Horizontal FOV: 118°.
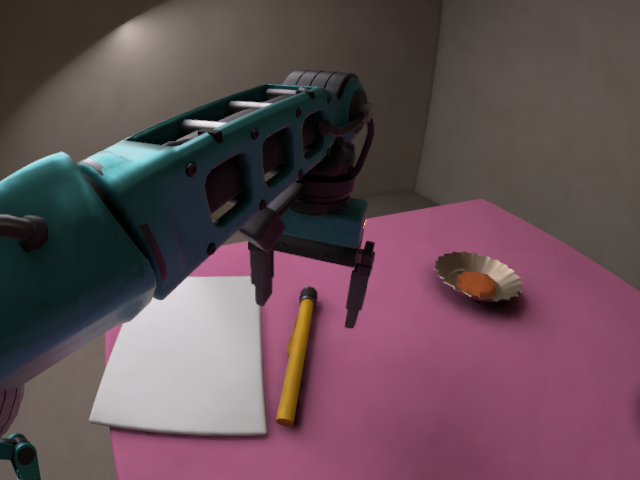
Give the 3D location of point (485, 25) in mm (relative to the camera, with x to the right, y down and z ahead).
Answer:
(1493, -1934, 2058)

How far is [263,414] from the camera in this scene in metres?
0.31

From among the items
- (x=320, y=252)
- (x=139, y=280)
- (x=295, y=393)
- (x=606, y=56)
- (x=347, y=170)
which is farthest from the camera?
(x=606, y=56)

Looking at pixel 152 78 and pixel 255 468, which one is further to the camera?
pixel 152 78

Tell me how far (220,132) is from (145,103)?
6.897ft

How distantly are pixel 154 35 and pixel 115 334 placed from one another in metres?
1.97

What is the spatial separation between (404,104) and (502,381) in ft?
9.41

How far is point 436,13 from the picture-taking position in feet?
7.81

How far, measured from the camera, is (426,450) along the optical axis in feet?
0.93

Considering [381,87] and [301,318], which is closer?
[301,318]

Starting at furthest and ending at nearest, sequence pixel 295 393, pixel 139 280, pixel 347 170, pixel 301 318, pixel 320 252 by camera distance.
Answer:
pixel 301 318 > pixel 295 393 > pixel 320 252 > pixel 347 170 > pixel 139 280

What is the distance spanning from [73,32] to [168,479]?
89.51 inches

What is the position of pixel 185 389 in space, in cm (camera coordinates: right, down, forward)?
(-16.3, 18.2, 32.4)

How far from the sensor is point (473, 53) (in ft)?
7.46

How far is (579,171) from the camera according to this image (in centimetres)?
173.6

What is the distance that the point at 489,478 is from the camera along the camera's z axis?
242 millimetres

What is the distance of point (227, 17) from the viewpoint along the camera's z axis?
5.449 ft

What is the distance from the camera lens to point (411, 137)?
2.98 m

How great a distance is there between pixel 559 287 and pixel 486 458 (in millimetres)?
516

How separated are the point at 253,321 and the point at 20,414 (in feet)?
4.34

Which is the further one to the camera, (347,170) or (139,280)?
(347,170)

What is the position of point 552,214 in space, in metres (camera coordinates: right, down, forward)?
(1.873, -0.205, 2.016)

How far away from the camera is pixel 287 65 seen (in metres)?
2.05
